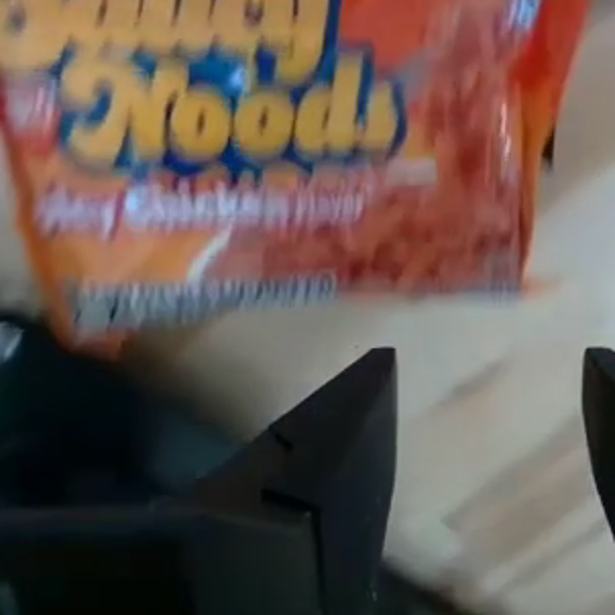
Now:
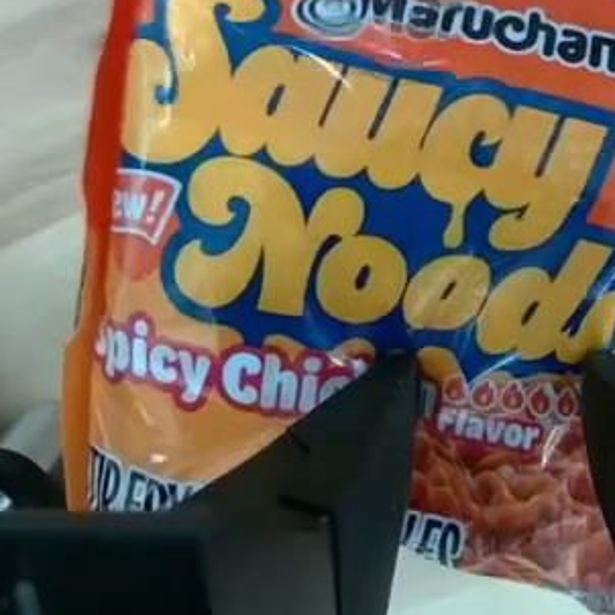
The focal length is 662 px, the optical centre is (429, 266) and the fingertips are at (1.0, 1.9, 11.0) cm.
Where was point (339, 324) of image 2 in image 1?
[195, 159]
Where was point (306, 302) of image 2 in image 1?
[167, 148]
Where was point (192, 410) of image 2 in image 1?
[110, 243]
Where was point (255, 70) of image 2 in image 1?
out of view
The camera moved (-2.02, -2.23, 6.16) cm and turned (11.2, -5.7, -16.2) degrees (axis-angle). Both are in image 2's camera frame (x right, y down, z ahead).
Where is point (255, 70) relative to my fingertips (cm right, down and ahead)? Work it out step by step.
Match in image 1: out of view, so can't triangulate
Depth by eye ≈ 9.4 cm
Right of the camera = (x - centre x) × depth / focal length = (255 - 429) × 9.4 / 662 = -2.5 cm
Down from the camera = (y - centre y) × depth / focal length = (70 - 266) × 9.4 / 662 = -2.8 cm
Offset = (right, down, depth) - fingertips = (-2.5, -2.8, 9.4) - (1.0, 1.9, 11.0) = (-3.5, -4.7, -1.6) cm
Is that point where the fingertips would close? no
